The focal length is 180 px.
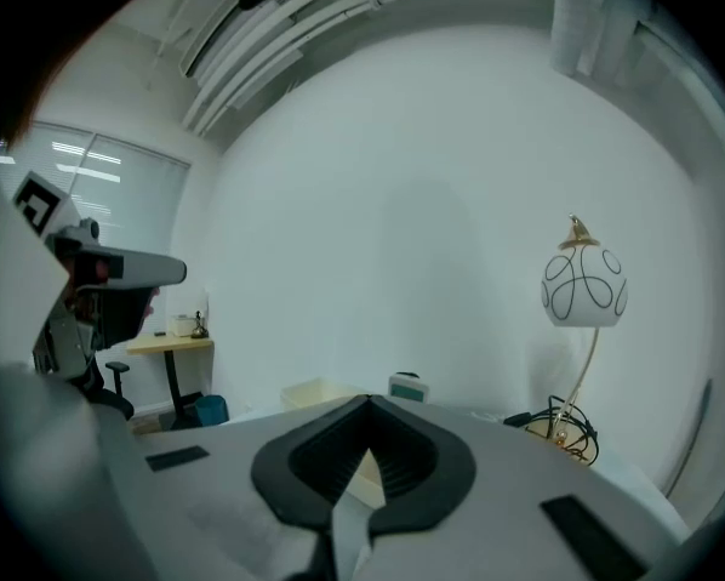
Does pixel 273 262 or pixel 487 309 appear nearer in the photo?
pixel 487 309

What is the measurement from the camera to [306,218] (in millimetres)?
695

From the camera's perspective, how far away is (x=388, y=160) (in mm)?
538

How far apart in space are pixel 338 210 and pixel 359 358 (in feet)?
1.638

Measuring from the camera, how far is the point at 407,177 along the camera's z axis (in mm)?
503

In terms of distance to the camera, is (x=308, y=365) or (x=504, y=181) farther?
(x=308, y=365)

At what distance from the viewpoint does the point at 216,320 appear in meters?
1.086

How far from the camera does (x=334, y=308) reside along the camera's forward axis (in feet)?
1.954

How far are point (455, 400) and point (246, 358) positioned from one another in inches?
38.81

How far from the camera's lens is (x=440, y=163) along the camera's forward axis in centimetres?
45.7

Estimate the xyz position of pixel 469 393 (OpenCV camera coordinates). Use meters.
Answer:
(0.270, 0.258, 0.378)

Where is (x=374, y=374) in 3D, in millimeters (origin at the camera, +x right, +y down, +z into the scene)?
(33, 248, 511)

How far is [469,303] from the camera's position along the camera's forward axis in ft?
1.328

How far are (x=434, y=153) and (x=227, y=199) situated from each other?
56.25 inches

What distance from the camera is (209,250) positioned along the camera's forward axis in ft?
4.017

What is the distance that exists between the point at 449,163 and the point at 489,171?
0.379 feet

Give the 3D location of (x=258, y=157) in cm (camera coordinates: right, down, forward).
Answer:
(-68.3, -88.1, 98.8)

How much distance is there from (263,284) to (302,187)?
464mm

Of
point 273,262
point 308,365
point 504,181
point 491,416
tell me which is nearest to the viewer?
point 491,416

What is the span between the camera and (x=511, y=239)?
1.196 ft

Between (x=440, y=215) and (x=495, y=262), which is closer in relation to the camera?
(x=495, y=262)

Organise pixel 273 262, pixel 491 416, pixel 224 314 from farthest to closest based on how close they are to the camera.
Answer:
pixel 224 314, pixel 273 262, pixel 491 416

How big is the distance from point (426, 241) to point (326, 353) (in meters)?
0.470
